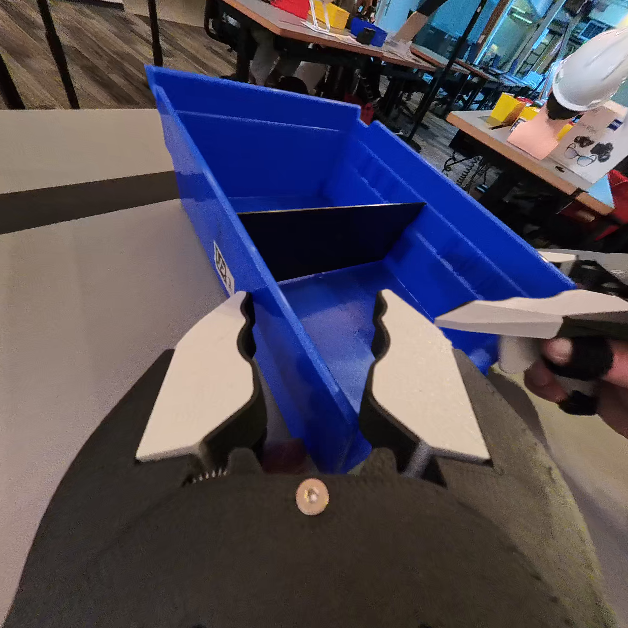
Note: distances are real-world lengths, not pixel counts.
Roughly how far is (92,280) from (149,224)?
0.245 ft

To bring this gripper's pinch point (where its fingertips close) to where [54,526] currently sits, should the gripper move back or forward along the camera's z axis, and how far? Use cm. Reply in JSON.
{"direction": "back", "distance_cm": 9.4}

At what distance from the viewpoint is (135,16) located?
308.9 centimetres

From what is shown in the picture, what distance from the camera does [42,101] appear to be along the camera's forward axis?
1.628 meters

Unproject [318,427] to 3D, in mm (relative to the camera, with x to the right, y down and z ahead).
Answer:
(2, 51, 119)

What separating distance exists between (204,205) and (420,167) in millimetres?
203

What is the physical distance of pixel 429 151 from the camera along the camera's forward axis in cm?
350.0

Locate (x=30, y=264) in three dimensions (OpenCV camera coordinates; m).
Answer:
(-0.200, -0.035, 0.185)

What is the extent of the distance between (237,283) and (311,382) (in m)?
0.080

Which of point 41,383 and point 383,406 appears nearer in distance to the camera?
point 383,406

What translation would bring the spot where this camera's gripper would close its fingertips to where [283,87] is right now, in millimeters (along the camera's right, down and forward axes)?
(-249, -1826, 1997)

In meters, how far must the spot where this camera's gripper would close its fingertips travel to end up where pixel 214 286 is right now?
0.116

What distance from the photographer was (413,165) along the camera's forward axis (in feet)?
0.840

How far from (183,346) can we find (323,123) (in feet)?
0.967

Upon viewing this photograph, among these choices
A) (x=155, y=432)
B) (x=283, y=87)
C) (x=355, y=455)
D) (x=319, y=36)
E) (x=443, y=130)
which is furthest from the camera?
(x=443, y=130)

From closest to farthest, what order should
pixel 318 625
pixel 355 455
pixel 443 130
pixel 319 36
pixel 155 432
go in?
1. pixel 318 625
2. pixel 155 432
3. pixel 355 455
4. pixel 319 36
5. pixel 443 130

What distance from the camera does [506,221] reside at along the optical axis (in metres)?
2.117

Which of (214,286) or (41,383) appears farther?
(214,286)

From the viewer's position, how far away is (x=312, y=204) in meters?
0.332

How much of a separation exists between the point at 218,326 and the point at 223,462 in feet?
0.156

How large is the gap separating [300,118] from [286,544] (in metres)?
0.326

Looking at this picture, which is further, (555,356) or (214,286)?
(214,286)

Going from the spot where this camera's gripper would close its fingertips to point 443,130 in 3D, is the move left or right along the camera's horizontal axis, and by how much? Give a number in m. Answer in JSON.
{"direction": "right", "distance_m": 2.194}

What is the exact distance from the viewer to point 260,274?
0.387 ft

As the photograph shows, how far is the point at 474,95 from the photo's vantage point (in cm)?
444.0

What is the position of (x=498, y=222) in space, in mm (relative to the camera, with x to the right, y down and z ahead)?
(149, -74, 213)

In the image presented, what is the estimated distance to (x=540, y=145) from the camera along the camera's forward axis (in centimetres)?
111.8
